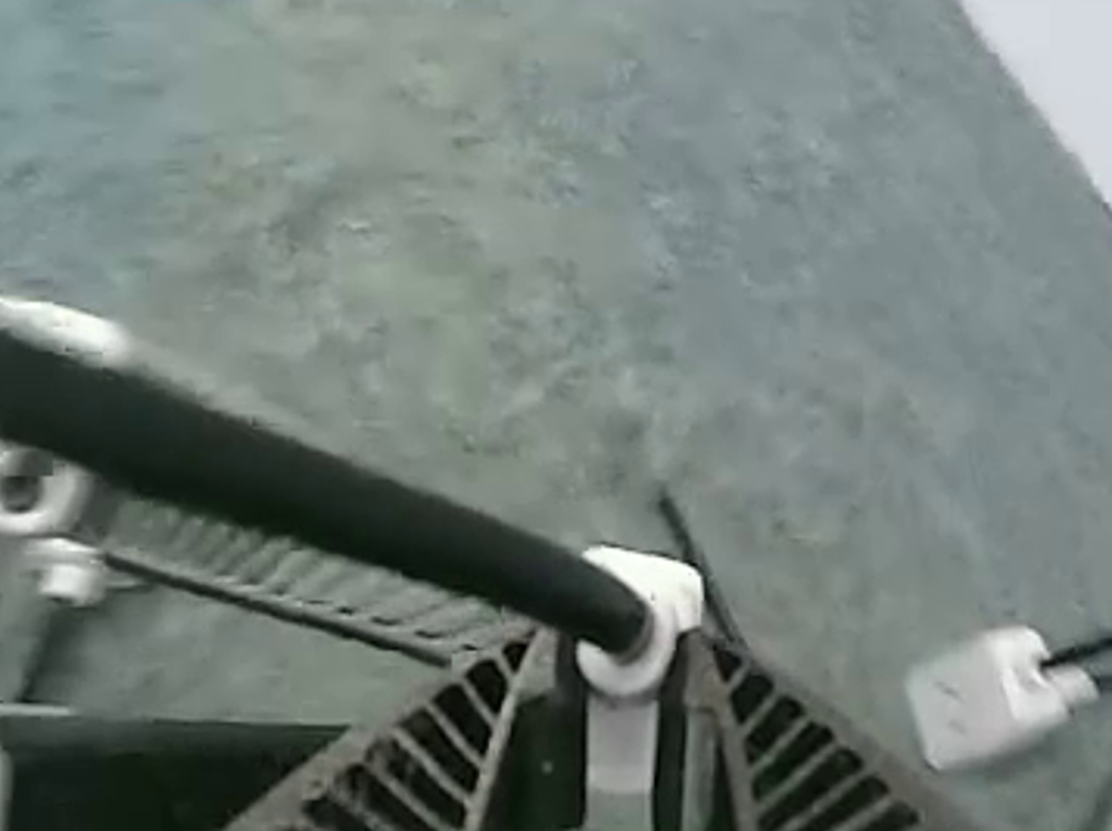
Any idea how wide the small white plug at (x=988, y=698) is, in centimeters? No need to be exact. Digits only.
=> 3
